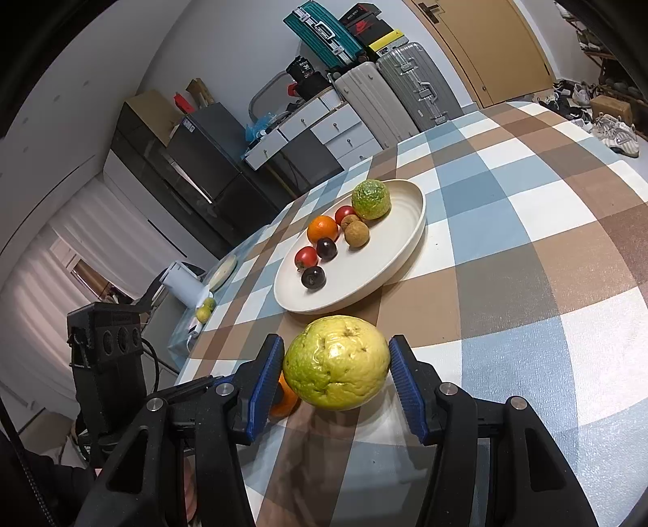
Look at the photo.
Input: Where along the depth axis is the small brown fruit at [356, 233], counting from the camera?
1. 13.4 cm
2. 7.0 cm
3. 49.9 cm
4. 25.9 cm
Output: 4. 25.9 cm
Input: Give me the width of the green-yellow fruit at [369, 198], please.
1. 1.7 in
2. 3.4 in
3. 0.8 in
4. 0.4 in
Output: 1. 1.7 in
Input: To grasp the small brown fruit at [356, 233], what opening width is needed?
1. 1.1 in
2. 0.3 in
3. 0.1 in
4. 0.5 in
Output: 1. 1.1 in
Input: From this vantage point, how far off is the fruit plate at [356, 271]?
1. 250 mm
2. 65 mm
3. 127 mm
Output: 1. 250 mm
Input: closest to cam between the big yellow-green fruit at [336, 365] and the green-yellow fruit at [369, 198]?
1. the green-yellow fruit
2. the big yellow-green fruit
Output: 2. the big yellow-green fruit
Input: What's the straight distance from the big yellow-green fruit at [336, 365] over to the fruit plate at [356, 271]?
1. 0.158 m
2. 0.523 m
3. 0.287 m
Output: 1. 0.158 m
